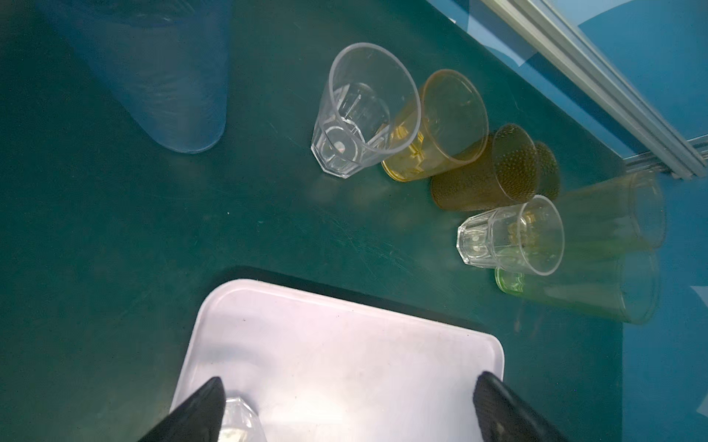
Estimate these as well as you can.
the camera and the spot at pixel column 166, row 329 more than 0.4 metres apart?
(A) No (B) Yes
(A) No
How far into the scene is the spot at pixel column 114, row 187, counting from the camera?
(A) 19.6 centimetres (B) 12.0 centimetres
(A) 19.6 centimetres
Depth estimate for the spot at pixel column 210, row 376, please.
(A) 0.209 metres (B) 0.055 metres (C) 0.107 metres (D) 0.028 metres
(A) 0.209 metres
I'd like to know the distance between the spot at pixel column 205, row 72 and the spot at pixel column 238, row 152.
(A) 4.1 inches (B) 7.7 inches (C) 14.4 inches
(A) 4.1 inches
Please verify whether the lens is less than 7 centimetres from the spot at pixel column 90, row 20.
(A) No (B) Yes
(A) No
